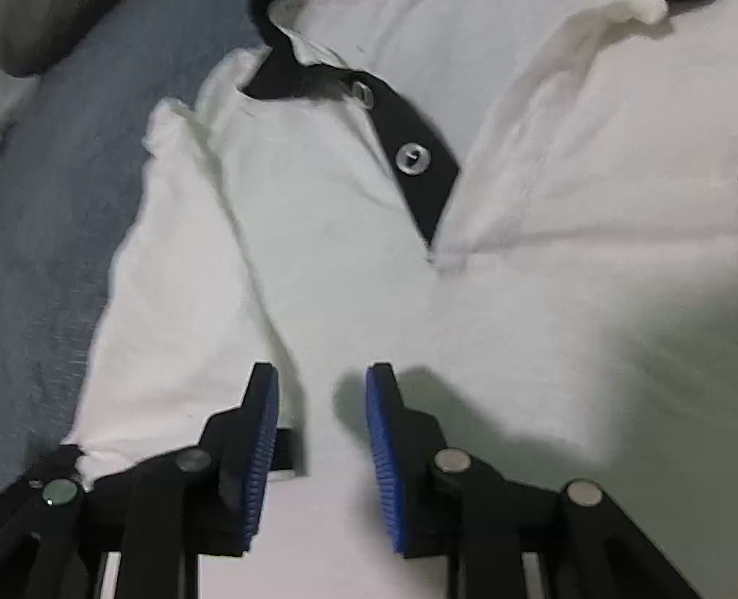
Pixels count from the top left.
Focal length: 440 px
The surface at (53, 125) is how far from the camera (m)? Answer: Close to 0.502 metres.
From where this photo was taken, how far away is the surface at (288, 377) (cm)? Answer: The camera is 15.8 centimetres from the surface at (288, 377).
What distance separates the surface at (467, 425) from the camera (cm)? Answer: Close to 12.5 centimetres.
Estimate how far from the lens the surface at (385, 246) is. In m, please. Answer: Approximately 0.154 metres.
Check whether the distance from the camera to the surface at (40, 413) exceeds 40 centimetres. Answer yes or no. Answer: no
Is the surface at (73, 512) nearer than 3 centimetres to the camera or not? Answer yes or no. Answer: no
